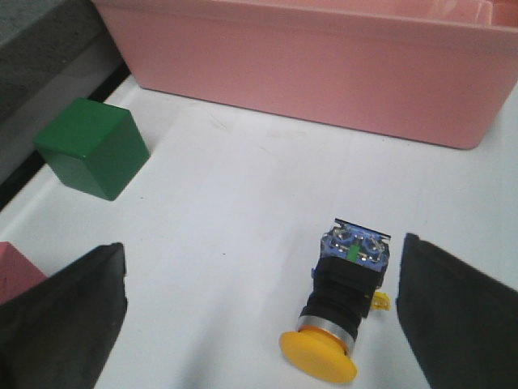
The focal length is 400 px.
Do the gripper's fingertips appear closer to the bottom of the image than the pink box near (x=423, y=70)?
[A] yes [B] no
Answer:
[A]
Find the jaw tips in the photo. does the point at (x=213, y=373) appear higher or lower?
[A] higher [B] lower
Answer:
[B]
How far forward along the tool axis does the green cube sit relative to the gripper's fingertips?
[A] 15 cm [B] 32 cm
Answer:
[A]
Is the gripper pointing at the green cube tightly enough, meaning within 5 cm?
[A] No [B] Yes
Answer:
[A]
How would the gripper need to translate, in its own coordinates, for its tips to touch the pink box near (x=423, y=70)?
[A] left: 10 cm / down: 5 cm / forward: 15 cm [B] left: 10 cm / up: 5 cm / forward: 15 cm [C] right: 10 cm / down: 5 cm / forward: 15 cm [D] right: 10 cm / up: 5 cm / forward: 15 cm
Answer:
[D]
